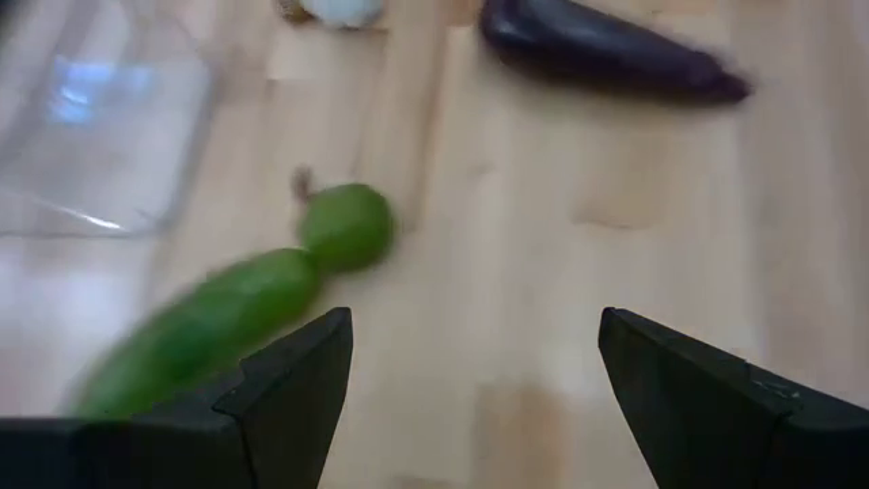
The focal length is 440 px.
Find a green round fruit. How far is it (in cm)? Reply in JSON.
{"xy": [348, 222], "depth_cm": 22.6}
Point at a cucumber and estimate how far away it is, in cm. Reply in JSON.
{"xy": [200, 333], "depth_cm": 22.4}
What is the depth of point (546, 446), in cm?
21.3
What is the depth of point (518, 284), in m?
0.240
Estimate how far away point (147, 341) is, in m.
0.224
